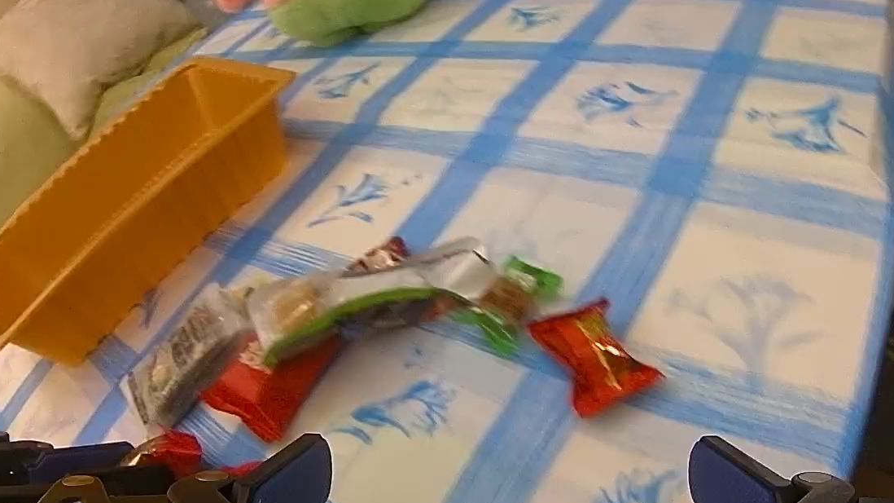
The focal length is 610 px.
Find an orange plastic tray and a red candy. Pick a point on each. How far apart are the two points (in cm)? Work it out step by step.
Orange plastic tray: at (74, 297), depth ≈ 30.4 cm
Red candy: at (581, 341), depth ≈ 21.9 cm
Offset in the image plane ≈ 29.3 cm
Depth offset = 30.4 - 21.9 = 8.5 cm
Total distance = √(offset in the image plane² + depth offset²) = √(29.3² + 8.5²) = 30.5 cm
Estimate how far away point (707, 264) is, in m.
0.249
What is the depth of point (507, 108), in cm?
36.7
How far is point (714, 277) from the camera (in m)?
0.243
